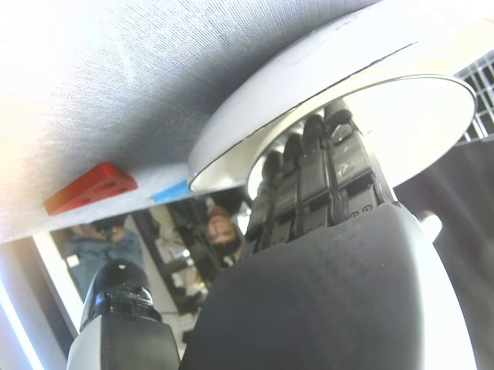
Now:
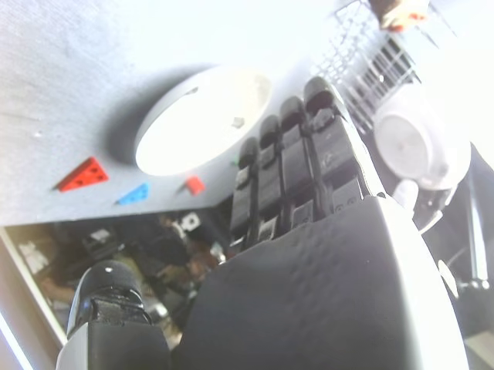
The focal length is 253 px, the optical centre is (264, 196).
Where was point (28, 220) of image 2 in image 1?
[9, 238]
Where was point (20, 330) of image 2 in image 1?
[32, 318]
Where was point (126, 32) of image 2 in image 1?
out of view
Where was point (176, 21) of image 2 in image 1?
out of view
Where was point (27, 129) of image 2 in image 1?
out of view
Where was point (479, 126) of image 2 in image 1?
out of view
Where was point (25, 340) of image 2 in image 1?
[37, 331]
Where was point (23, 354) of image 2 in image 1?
[32, 349]
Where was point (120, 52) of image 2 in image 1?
out of view
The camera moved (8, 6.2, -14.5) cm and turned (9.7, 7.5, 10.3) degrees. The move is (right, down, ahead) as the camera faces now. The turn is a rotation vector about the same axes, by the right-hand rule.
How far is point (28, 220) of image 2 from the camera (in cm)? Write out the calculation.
In image 1: (9, 238)
Lens distortion: too large to triangulate
Depth ≈ 28.5 cm
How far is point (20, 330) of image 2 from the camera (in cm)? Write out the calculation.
In image 1: (32, 318)
Lens distortion: too large to triangulate
Depth ≈ 41.8 cm
